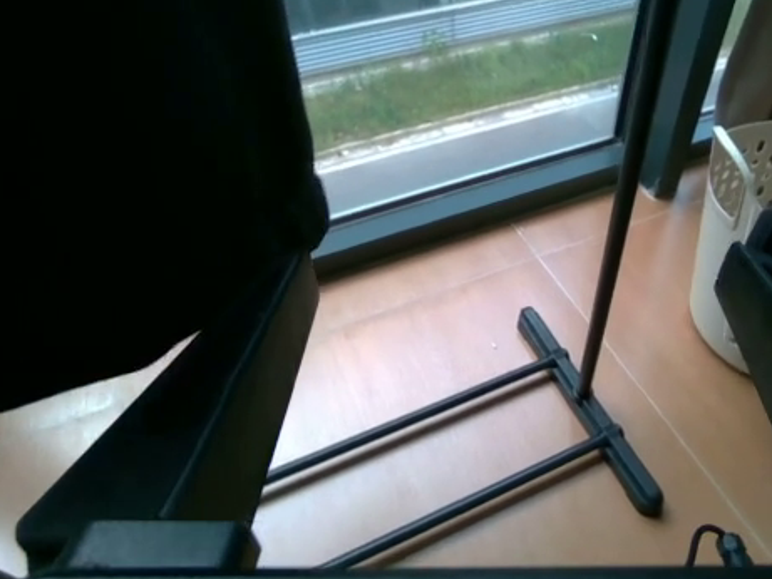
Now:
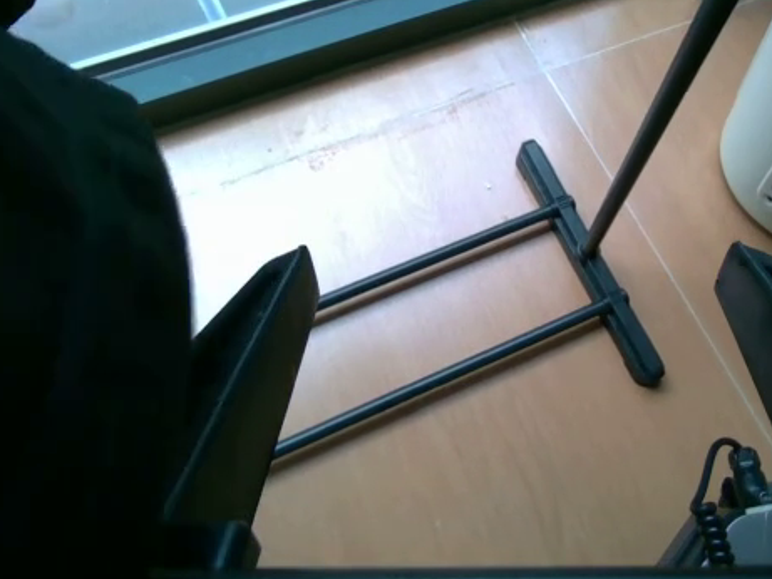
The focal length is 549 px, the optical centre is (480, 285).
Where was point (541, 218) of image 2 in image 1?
[540, 368]
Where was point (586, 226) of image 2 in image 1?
[578, 369]
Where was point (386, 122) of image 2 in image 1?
[408, 300]
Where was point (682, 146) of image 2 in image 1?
[656, 308]
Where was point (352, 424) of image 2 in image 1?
[374, 556]
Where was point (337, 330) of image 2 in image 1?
[362, 471]
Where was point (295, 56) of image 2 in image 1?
[338, 252]
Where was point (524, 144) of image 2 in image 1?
[523, 310]
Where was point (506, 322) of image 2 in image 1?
[514, 459]
